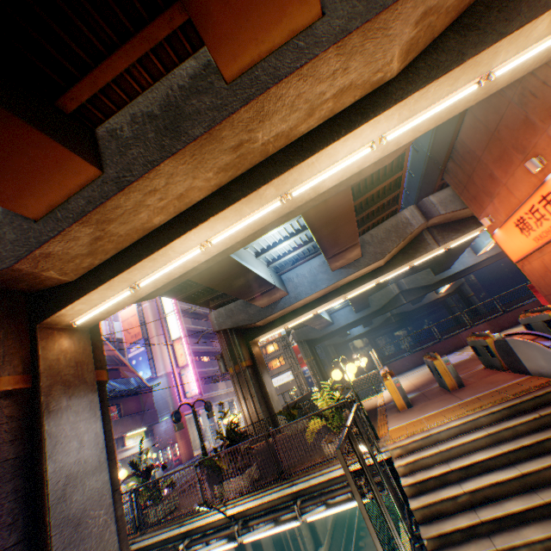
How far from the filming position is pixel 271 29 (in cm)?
497

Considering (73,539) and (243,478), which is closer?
(73,539)

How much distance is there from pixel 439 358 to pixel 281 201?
7.44 meters

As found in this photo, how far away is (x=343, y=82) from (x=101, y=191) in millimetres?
5533

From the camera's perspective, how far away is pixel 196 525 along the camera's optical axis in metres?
7.82

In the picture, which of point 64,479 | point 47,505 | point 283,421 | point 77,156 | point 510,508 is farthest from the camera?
point 283,421

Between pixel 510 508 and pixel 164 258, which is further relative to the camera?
pixel 164 258

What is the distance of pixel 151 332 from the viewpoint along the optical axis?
32688mm

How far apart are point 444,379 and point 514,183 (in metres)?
7.97

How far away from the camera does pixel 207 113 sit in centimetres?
543

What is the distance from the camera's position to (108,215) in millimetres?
6129

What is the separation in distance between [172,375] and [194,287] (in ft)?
63.6

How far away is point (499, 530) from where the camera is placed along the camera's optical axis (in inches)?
176

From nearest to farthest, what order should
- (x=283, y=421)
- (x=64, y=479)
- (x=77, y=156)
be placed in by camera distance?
(x=77, y=156), (x=64, y=479), (x=283, y=421)

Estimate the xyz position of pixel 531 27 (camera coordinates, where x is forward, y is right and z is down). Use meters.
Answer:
(5.30, 4.93, -4.78)

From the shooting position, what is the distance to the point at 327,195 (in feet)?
28.8

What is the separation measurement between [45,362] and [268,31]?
9.34 meters

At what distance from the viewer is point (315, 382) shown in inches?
1506

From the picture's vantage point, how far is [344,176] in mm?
7191

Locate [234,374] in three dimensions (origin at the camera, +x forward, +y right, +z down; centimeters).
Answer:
(1894, -281, 678)

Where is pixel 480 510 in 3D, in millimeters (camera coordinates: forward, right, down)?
(4785, 3566, 4075)

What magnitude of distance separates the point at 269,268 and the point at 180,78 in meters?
11.8

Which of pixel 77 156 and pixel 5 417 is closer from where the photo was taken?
pixel 77 156
